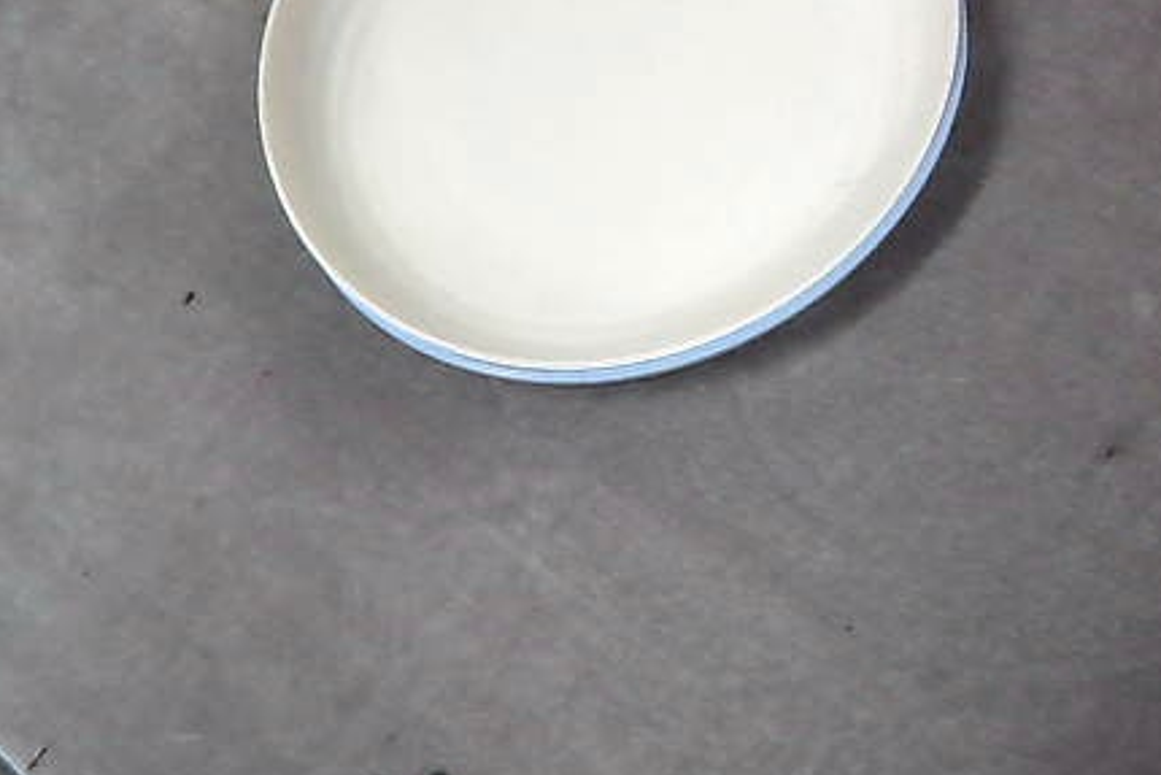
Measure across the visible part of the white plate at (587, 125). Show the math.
Physical size ≈ 20.1 cm
Edge pixels: (263, 132), (946, 132)
Size in pixels = 946 − 263 = 683 px
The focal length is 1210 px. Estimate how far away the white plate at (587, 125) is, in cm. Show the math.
Distance = focal length × physical size / size in pixels = 1210 × 20.1 / 683 = 35.6 cm
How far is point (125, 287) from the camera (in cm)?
41.9
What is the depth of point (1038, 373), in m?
0.321
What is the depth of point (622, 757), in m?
0.325
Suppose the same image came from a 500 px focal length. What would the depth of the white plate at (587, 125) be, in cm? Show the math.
Distance = focal length × physical size / size in pixels = 500 × 20.1 / 683 = 14.7 cm
